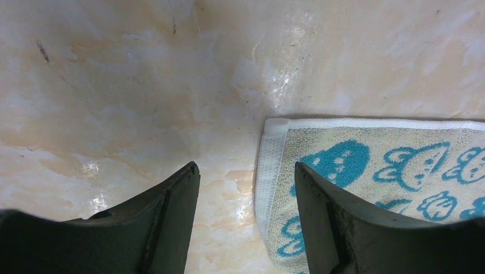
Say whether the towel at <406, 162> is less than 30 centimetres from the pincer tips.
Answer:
Yes
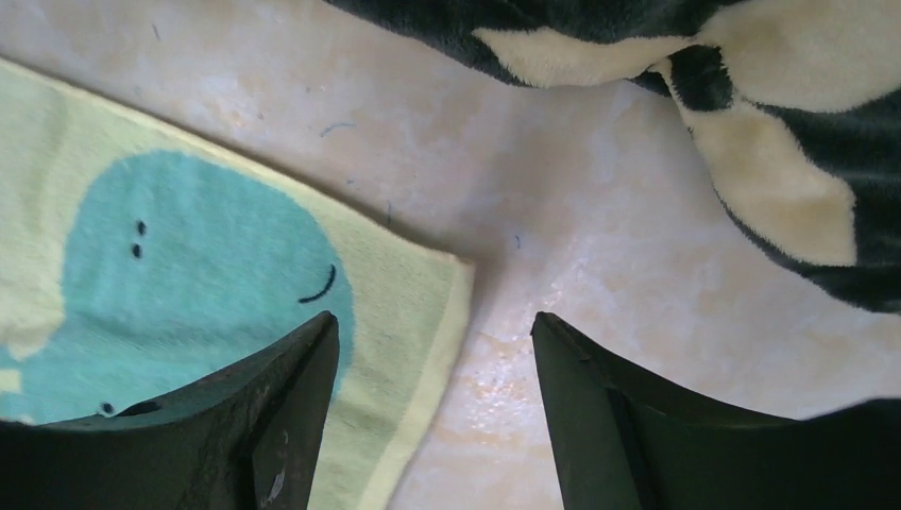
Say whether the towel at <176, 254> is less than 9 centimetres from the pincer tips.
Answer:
No
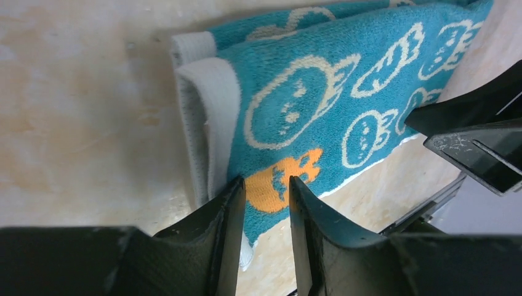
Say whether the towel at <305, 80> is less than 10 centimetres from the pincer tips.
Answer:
Yes
